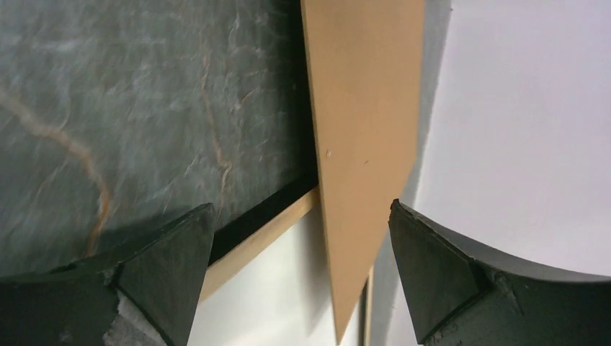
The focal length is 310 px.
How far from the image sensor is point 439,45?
25.83 inches

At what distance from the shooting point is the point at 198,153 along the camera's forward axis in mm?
155

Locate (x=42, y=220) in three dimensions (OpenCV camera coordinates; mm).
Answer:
(-88, 15, 103)

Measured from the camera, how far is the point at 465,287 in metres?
0.078

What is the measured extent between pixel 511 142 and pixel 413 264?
0.661 meters

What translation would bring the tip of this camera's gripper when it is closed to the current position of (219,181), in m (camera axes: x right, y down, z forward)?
(-0.045, -0.013, 0.021)

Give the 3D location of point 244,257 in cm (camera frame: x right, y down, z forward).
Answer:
(-3.3, 4.7, 17.5)

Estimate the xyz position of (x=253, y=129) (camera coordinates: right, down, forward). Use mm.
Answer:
(-31, -27, 188)

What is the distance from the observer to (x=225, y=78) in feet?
0.532

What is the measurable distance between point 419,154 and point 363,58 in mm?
464

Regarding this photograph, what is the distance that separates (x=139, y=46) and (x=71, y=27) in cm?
2.3

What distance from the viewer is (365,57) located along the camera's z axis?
0.849 feet

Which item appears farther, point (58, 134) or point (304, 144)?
point (304, 144)

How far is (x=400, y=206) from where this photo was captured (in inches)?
5.31

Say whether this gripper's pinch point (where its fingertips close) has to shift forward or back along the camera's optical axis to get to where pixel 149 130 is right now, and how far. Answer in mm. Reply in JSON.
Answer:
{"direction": "back", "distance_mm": 18}

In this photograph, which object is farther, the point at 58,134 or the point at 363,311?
the point at 363,311

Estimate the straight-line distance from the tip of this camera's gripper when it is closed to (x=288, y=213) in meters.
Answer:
0.057

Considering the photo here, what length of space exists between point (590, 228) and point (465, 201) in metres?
0.210

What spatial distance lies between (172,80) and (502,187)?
690 mm

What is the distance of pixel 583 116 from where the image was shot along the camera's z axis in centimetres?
59.0

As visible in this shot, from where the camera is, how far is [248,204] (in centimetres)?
19.5

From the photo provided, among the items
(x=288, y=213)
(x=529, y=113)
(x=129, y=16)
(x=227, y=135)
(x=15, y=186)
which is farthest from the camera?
(x=529, y=113)

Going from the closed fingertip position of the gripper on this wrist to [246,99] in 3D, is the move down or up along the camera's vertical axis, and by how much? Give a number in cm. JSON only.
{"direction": "up", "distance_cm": 6.0}

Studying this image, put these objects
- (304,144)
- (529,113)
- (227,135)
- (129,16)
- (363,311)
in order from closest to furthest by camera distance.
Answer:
(129,16) → (227,135) → (304,144) → (363,311) → (529,113)

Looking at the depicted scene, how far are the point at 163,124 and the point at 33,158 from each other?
48 millimetres

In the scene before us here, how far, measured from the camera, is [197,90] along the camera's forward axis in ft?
0.486

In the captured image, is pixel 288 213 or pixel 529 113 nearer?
pixel 288 213
